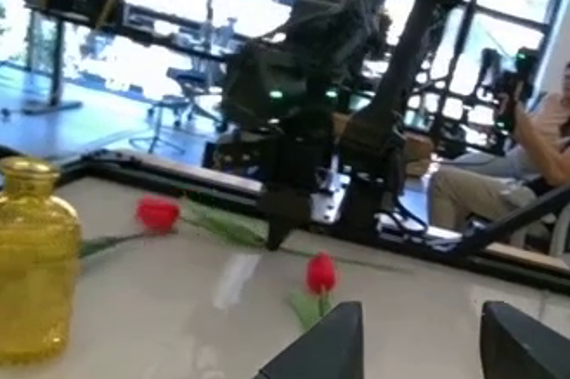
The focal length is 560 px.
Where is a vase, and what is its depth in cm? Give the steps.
Position in the image: (21, 224)
Edges: (18, 363), (25, 157)
Span in the image = sqrt((25 - 18)^2 + (363 - 157)^2) = 206 px
Real span: about 13.4 cm
Distance = focal length * real span / span in the image = 560 * 13.4 / 206 = 36.4 cm
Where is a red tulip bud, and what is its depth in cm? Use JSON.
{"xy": [160, 211], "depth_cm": 63.6}
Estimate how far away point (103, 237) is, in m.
0.577
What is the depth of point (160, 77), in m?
4.005
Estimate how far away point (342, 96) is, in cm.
59.3
